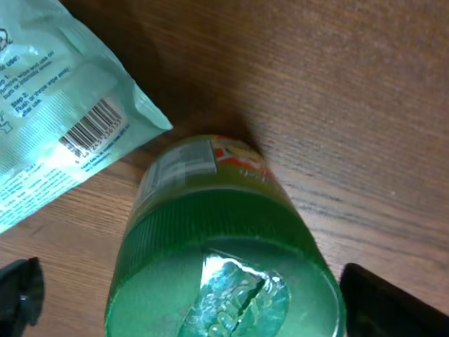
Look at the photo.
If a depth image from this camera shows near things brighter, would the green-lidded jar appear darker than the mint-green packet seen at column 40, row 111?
no

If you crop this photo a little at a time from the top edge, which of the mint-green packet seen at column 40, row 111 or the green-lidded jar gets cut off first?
the mint-green packet

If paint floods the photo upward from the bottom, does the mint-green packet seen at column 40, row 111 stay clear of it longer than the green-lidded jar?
yes

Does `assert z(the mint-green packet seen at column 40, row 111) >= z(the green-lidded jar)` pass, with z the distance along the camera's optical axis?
yes

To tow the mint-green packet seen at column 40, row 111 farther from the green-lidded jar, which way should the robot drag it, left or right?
left

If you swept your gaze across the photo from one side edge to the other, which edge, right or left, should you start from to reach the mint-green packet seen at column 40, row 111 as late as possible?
right

